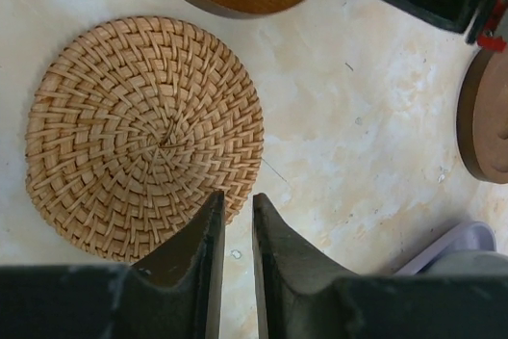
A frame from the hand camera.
Along where the gripper points, the separation between its tips and the wooden coaster near 497,116 is 12cm.
The horizontal offset in the image from the tool tip to the tan woven coaster near 145,116 is 4cm left.
The TCP must translate sideways to align with the wooden coaster near 497,116, by 19cm right.
The forward distance from the fingertips along the gripper's axis to the tan woven coaster near 145,116 is 2cm.
